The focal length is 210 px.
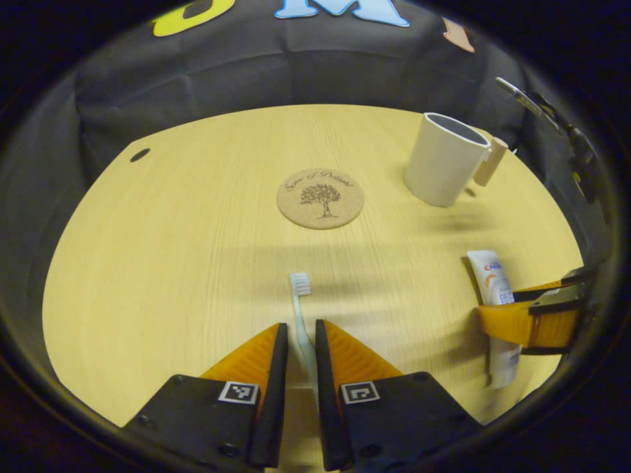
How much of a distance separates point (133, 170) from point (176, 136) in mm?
148

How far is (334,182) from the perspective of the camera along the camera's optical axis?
0.227 meters

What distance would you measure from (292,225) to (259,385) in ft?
0.531

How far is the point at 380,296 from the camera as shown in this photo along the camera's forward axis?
0.531ft

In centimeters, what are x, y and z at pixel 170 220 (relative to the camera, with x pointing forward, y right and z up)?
(21.1, -17.8, 2.3)

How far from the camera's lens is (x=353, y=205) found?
212mm

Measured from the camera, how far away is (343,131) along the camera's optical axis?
0.322 meters

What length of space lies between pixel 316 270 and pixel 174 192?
0.770 ft

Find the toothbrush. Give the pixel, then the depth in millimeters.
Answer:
(304,338), 140 millimeters

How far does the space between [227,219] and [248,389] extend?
0.620ft

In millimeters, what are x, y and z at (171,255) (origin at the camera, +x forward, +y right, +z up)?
(183, -154, -22)

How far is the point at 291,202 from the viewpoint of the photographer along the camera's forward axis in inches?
8.43

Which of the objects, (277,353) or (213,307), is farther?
(213,307)

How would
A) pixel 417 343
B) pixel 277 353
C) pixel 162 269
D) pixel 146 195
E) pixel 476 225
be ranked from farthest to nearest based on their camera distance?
1. pixel 146 195
2. pixel 476 225
3. pixel 162 269
4. pixel 417 343
5. pixel 277 353

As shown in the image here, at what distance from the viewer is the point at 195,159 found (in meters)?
0.286

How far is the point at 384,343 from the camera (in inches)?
5.44

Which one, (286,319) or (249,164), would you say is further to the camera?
(249,164)

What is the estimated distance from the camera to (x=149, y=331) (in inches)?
5.22
